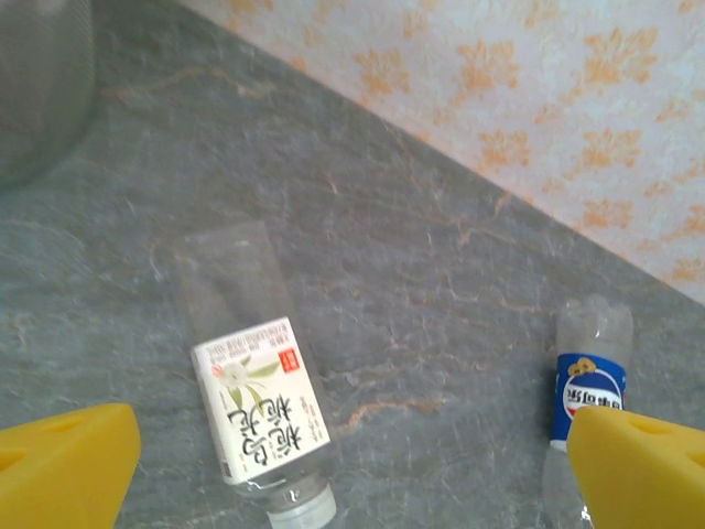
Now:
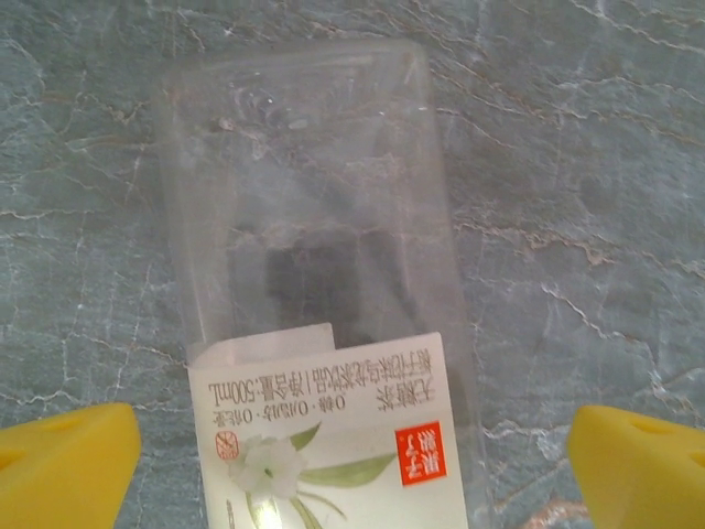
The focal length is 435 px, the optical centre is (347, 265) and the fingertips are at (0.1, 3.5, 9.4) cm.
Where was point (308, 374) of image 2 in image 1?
[243, 337]
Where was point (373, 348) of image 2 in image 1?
[265, 324]
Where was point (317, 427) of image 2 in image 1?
[249, 356]
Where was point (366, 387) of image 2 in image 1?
[265, 339]
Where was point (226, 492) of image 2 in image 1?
[218, 388]
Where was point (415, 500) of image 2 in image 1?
[290, 378]
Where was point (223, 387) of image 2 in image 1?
[212, 348]
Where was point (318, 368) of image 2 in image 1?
[247, 335]
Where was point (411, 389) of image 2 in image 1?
[280, 337]
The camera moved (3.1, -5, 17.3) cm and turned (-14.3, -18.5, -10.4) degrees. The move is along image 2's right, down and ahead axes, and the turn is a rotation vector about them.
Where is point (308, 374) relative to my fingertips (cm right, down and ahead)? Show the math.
In image 1: (243, 337)
Lens distortion: small
Without the rotation = (243, 337) rotated by (14.3, 18.5, 10.4) degrees = (385, 220)
Disparity in y = 220 - 374 = -154 px
Pixels from centre = 220 - 265 = -45 px
Depth = (focal length · move down - pixels from centre · move ahead) / disparity = (435 · (-5) - (-45) · 17.3) / (-154) = (-2175 - (-778.5)) / (-154) = -1396.5 / (-154) = 9.1 cm
Right of the camera = (x - centre x) · depth / focal length = (308 - 347) · 9.1 / 435 = -0.8 cm
Down from the camera = (y - centre y) · depth / focal length = (374 - 265) · 9.1 / 435 = 2.3 cm
Offset = (right, down, depth) - fingertips = (-0.8, 2.3, 9.1) - (0.1, 3.5, 9.4) = (-0.9, -1.2, -0.3) cm
Between the fingers? maybe
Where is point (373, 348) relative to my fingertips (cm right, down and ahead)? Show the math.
In image 1: (265, 324)
Lens distortion: small
Without the rotation = (265, 324) rotated by (14.3, 18.5, 10.4) degrees = (407, 212)
Disparity in y = 212 - 348 = -136 px
Pixels from centre = 212 - 265 = -53 px
Depth = (focal length · move down - pixels from centre · move ahead) / disparity = (435 · (-5) - (-53) · 17.3) / (-136) = (-2175 - (-916.9)) / (-136) = -1258.1 / (-136) = 9.3 cm
Right of the camera = (x - centre x) · depth / focal length = (373 - 347) · 9.3 / 435 = 0.6 cm
Down from the camera = (y - centre y) · depth / focal length = (348 - 265) · 9.3 / 435 = 1.8 cm
Offset = (right, down, depth) - fingertips = (0.6, 1.8, 9.3) - (0.1, 3.5, 9.4) = (0.5, -1.7, -0.1) cm
Between the fingers? maybe
